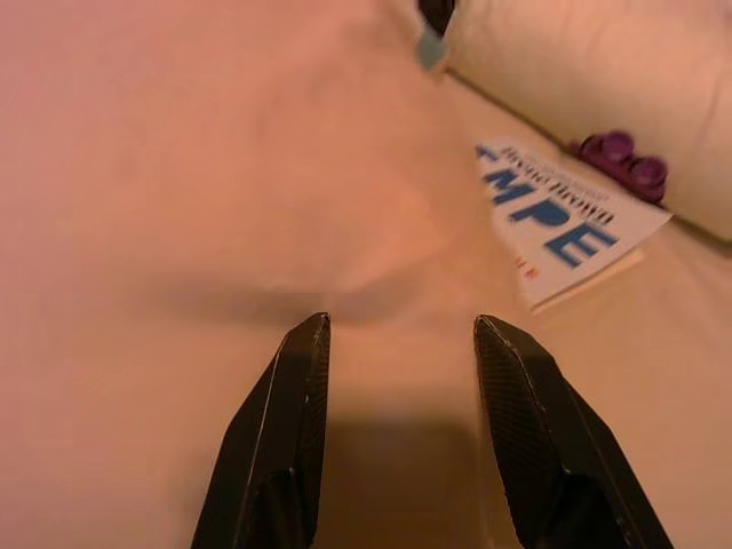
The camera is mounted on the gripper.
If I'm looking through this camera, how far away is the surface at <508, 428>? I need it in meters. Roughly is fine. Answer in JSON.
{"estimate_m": 0.09}
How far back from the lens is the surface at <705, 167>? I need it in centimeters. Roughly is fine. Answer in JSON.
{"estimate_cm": 32}
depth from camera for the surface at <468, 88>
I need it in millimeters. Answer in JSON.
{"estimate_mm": 432}
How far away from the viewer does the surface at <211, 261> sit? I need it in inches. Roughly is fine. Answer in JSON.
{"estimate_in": 4}
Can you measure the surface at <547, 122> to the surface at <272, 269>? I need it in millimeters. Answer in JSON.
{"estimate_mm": 351}
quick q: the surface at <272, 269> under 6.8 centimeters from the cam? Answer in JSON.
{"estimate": false}
